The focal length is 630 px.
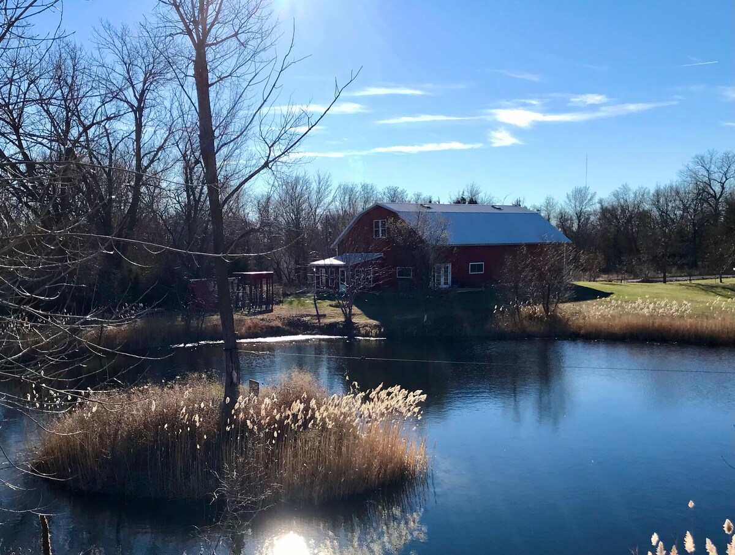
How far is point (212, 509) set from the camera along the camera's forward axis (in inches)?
364

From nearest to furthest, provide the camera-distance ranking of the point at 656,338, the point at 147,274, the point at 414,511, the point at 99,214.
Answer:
1. the point at 99,214
2. the point at 414,511
3. the point at 656,338
4. the point at 147,274

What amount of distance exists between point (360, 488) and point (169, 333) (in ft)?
52.5

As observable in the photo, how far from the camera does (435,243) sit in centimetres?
3359

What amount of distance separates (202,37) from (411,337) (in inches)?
699

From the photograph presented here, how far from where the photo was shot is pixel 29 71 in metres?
5.90

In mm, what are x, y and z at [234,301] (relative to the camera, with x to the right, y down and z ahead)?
(-6969, 1234, 32844)

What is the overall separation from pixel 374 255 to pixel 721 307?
1715 cm

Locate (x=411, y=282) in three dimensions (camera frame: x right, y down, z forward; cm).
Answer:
(240, 25, 3438)

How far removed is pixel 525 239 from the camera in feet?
123

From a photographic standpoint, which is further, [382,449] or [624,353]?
[624,353]

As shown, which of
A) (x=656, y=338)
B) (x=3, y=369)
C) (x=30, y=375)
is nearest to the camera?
(x=30, y=375)

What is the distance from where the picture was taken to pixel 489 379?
1795 centimetres

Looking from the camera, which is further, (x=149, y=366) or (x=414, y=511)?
(x=149, y=366)

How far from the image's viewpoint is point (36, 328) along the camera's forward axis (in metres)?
5.98

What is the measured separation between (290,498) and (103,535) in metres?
2.63

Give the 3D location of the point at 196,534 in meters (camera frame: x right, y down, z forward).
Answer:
(-2.36, 3.54, 8.66)

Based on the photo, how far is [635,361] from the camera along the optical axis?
20.2m

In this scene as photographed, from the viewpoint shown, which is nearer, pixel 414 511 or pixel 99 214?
pixel 99 214

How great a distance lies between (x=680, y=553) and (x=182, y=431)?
7.16 meters

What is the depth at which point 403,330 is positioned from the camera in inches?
1047

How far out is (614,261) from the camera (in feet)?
187

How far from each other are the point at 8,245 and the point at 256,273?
27538mm
